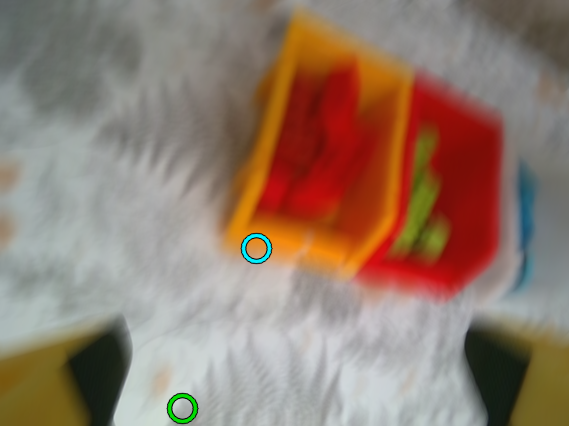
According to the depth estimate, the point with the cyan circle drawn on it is 277 millimeters from the camera.
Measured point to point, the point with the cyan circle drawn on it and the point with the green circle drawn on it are 137 millimeters apart.
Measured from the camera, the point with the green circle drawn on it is 267 millimeters away.
